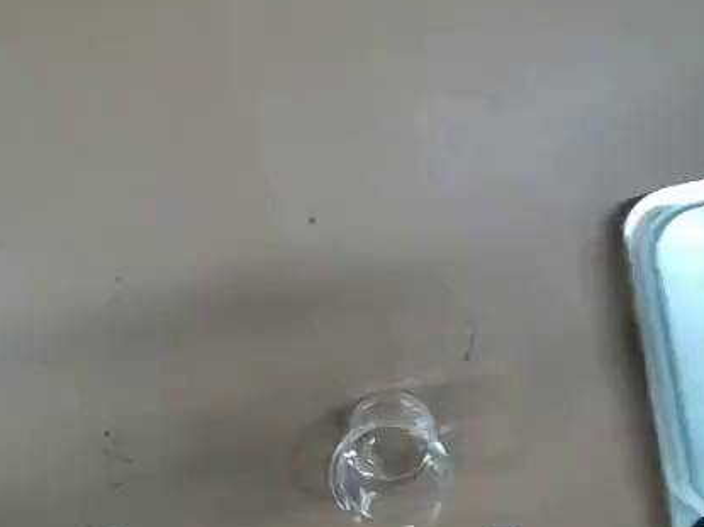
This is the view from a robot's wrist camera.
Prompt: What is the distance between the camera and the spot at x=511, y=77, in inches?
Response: 12.3in.

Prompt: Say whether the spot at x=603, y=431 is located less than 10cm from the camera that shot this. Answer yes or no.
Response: No.

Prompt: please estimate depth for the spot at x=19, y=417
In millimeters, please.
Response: 338mm.

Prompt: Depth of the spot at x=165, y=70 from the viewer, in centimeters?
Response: 32.2cm.

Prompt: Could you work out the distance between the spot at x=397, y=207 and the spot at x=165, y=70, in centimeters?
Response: 13.0cm.

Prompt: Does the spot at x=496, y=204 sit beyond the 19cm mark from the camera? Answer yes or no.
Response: Yes.

